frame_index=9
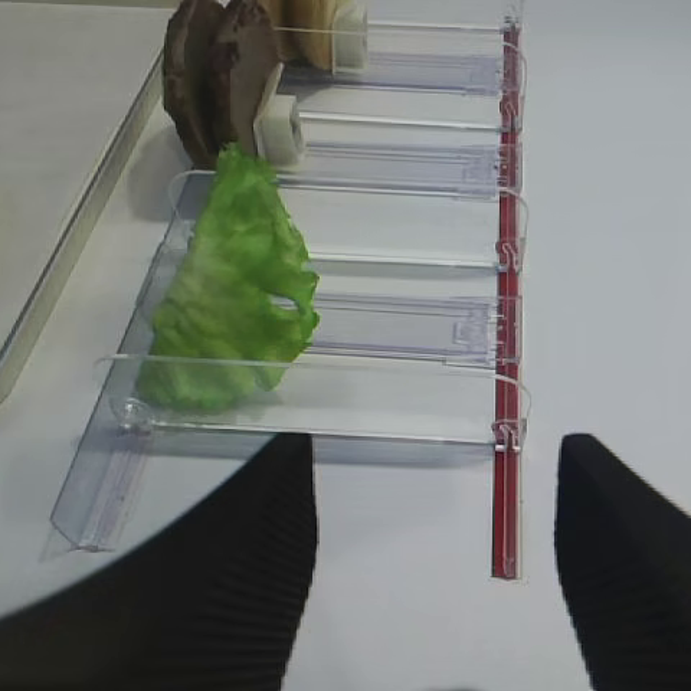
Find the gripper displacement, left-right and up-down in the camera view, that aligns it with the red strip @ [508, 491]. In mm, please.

right 30; down 108

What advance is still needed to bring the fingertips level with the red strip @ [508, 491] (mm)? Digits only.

147

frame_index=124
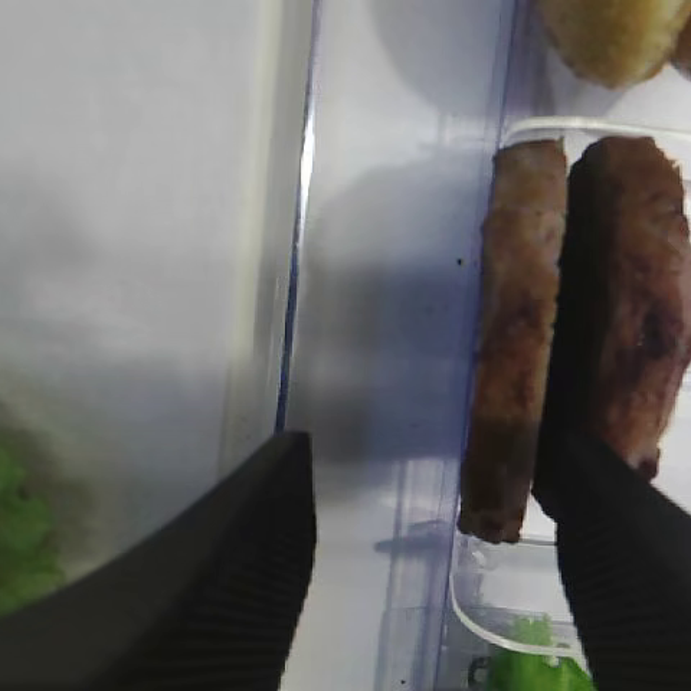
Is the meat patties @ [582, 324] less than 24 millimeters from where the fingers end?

no

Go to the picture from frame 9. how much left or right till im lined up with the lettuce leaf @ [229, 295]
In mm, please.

left 86

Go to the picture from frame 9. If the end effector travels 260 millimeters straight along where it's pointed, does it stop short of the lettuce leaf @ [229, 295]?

no

